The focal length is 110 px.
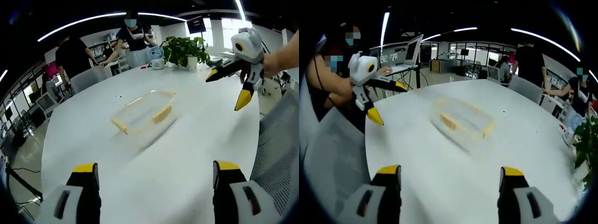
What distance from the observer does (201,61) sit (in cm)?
69.3

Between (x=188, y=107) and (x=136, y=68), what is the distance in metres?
0.94

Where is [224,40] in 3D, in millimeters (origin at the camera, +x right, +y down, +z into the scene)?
(3447, -3426, 3294)

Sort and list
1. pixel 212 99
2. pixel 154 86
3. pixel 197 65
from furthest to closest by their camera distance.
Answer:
pixel 197 65 → pixel 154 86 → pixel 212 99

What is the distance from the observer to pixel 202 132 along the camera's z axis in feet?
0.84

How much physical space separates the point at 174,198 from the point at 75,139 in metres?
0.37

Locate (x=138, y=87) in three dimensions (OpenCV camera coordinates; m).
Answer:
(-0.063, -0.135, 0.593)

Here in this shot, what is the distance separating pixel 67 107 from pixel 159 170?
0.76 metres

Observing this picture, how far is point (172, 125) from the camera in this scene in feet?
0.99

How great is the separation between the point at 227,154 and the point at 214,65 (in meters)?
0.89

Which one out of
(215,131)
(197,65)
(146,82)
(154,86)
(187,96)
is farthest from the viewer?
(197,65)

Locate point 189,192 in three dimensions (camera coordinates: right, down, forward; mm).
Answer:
(70, 147, 145)

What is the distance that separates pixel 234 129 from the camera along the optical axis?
0.23 metres

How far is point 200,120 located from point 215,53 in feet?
18.20

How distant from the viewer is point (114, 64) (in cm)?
272.4

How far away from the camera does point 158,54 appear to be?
0.82 metres

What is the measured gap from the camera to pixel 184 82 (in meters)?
0.56

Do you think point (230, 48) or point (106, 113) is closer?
point (106, 113)

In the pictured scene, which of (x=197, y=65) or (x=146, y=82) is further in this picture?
(x=197, y=65)

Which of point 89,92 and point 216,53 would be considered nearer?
point 89,92

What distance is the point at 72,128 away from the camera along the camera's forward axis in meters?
0.39

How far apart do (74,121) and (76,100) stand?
0.36 meters

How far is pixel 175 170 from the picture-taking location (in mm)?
191
